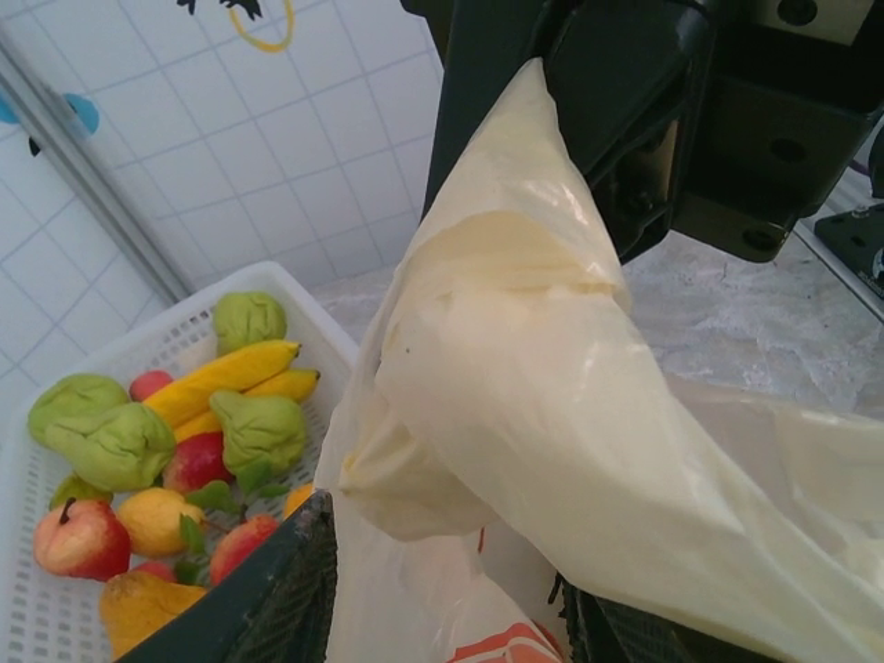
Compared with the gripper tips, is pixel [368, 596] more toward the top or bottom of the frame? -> bottom
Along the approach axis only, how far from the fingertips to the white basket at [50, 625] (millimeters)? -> 136 mm
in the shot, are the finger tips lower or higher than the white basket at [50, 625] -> higher
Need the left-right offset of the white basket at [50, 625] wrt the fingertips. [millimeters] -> 238 mm to the left
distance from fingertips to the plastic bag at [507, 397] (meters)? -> 0.039 m
